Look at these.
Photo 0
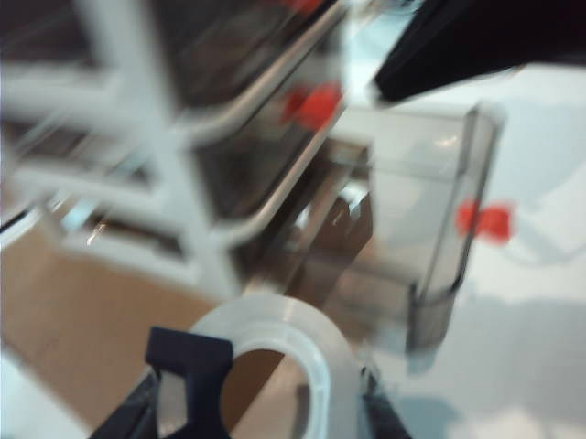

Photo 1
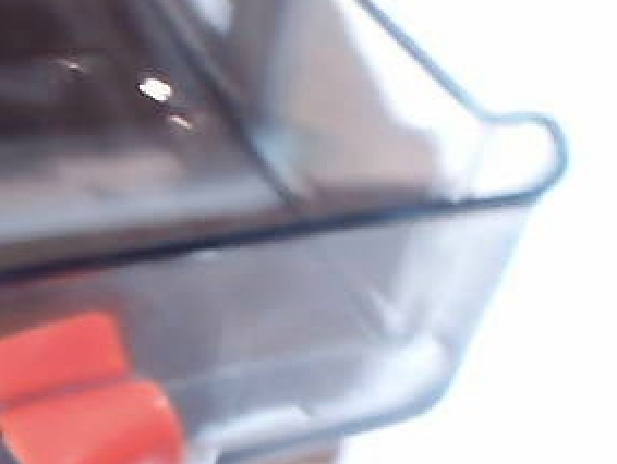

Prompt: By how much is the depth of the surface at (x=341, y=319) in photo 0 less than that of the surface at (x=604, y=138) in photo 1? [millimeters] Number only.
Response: 127

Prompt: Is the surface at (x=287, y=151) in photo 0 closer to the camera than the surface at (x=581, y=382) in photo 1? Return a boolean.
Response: True

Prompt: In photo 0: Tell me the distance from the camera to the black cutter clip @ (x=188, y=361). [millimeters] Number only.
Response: 93

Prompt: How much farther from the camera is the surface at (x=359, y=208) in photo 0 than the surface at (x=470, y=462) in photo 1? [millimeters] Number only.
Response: 45

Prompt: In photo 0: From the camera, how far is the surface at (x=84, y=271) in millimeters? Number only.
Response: 242

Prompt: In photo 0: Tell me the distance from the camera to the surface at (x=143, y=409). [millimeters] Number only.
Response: 80

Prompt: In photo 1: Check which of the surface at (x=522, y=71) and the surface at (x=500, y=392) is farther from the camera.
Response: surface at (x=522, y=71)

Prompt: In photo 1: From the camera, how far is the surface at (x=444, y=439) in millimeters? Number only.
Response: 278

